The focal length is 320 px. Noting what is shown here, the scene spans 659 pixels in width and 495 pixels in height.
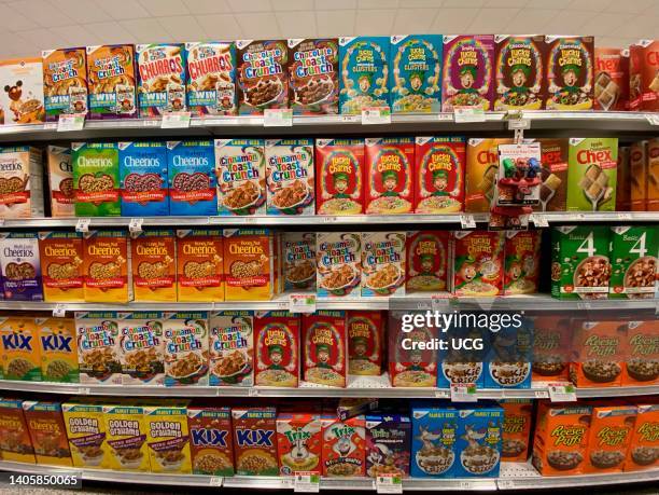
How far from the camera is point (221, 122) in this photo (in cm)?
161

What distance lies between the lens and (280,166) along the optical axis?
5.42 feet

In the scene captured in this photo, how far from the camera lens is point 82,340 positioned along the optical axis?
178 centimetres

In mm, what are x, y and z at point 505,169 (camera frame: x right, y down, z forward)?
(791, -348, 1446)

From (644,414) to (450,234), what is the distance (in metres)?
1.40

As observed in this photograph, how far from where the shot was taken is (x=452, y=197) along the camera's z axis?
64.6 inches

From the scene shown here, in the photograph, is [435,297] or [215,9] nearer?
[435,297]

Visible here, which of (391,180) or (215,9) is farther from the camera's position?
(215,9)

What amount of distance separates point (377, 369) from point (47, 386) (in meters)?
1.86

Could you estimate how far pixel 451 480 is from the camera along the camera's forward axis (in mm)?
1698

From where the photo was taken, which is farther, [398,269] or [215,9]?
[215,9]

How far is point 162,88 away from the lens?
167 cm

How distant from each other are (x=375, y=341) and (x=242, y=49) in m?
1.69

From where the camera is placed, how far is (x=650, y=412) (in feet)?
5.63

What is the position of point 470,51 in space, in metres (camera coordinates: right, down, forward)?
(0.69, -0.96, 1.58)

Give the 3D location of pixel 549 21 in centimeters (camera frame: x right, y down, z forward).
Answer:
(240, -247, 351)

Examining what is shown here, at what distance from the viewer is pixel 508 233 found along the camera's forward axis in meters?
1.68

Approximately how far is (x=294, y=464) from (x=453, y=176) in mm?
1736

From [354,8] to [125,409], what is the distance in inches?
147

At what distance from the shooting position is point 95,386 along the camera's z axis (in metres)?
1.77

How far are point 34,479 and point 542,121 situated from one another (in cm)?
361
